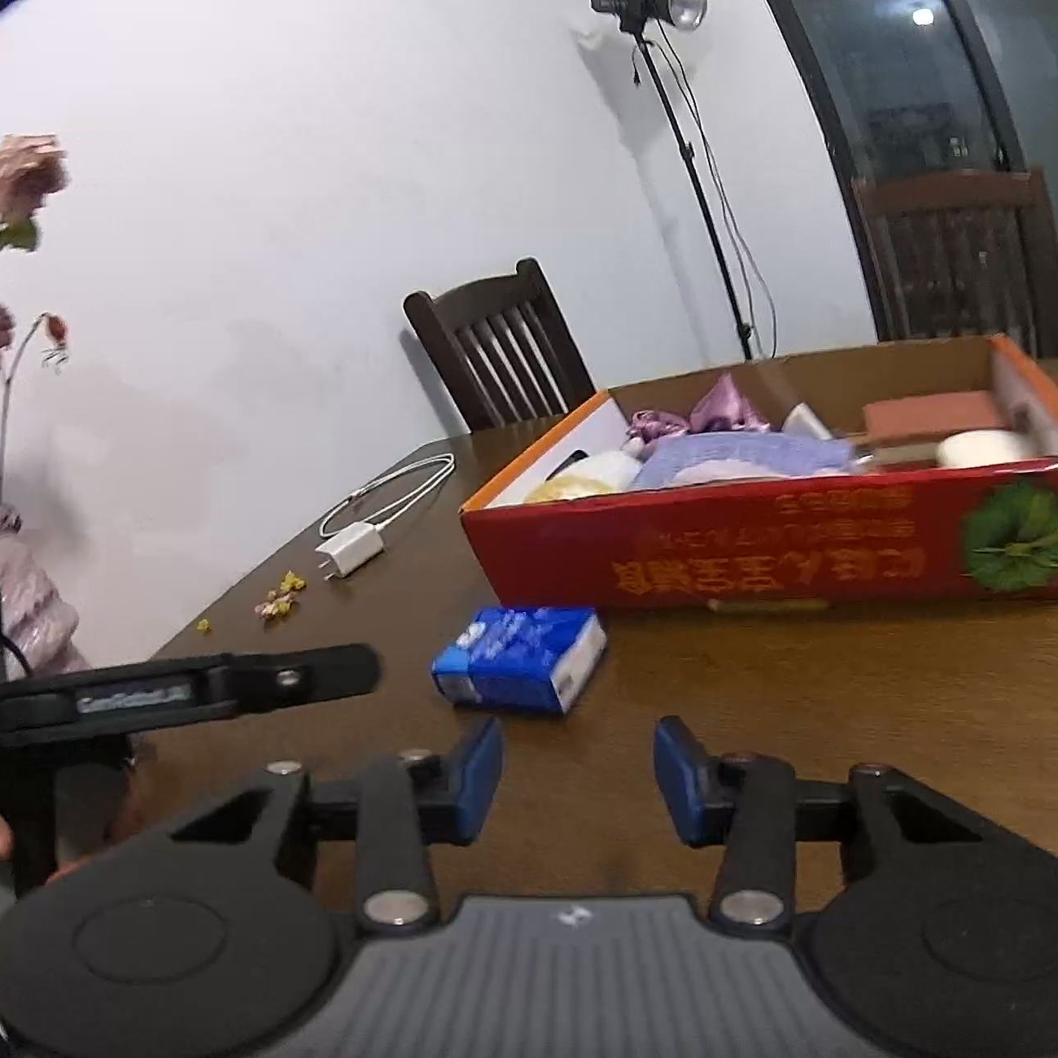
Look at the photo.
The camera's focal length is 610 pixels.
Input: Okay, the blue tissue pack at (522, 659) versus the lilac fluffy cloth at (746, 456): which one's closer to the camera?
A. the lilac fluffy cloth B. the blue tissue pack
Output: B
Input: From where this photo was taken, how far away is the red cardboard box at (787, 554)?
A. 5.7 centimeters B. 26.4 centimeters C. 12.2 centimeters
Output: B
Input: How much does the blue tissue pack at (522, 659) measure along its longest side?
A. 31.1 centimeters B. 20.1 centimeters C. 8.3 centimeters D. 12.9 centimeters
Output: C
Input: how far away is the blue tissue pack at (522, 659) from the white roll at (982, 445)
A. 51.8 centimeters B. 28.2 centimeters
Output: B
